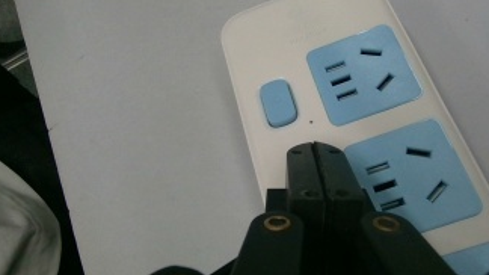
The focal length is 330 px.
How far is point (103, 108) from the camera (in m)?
0.181
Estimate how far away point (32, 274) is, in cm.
25.2
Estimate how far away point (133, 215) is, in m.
0.156
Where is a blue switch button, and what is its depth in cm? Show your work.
Pixel: (278, 103)
Edges: (263, 108), (293, 98)
Apparent size = sqrt((293 - 263)^2 + (108 - 98)^2) = 32 px
Real size ≈ 1.2 cm
Distance = focal length * real size / apparent size = 330 * 1.2 / 32 = 12.4 cm
